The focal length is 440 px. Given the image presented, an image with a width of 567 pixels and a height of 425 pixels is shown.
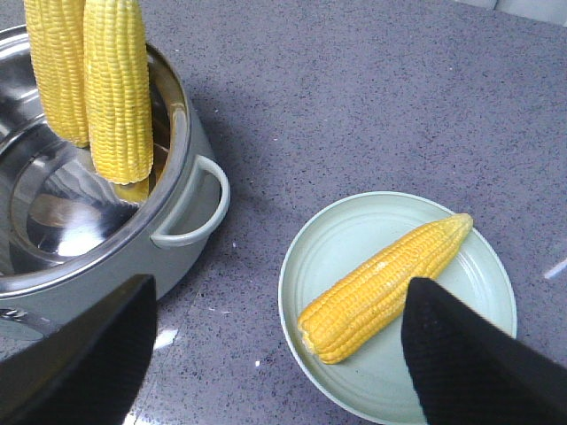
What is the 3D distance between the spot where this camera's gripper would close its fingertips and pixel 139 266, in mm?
217

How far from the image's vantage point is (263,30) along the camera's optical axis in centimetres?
55.1

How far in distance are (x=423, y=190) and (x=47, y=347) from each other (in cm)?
41.1

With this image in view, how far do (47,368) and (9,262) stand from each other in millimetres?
360

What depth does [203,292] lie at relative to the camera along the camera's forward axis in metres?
0.404

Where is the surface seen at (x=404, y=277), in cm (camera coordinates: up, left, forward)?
(-6.4, -9.6, 35.3)

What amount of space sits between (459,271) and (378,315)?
9.7 centimetres

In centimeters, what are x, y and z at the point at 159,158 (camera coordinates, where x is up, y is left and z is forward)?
(3.6, 11.2, 39.5)

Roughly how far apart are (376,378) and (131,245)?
8.76 inches

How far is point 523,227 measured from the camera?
1.403 feet

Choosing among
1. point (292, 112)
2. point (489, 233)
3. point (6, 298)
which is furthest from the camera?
point (292, 112)

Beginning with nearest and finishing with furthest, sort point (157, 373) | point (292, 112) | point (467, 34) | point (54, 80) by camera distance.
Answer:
1. point (54, 80)
2. point (157, 373)
3. point (292, 112)
4. point (467, 34)

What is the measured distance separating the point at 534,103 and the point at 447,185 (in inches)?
6.03

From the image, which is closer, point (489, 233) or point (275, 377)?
point (275, 377)

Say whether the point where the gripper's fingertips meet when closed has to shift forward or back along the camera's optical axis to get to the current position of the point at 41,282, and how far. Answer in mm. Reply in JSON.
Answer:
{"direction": "forward", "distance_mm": 155}

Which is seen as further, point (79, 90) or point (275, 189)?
point (275, 189)

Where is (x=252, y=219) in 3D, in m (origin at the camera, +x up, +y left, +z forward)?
(-0.021, 0.031, 0.436)

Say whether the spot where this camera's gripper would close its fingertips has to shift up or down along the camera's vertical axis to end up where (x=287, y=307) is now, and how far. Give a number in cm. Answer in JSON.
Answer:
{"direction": "down", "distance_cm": 6.3}

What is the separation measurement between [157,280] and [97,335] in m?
0.270

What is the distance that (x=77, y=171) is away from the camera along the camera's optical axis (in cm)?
41.9

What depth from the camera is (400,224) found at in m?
0.417

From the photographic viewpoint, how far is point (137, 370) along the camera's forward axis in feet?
0.344

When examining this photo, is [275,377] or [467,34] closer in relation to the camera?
[275,377]

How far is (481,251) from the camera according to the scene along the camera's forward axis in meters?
0.390

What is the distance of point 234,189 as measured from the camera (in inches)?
17.76

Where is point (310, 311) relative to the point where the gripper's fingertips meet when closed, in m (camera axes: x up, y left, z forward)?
(-0.061, -0.021, 0.233)

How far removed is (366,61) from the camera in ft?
1.730
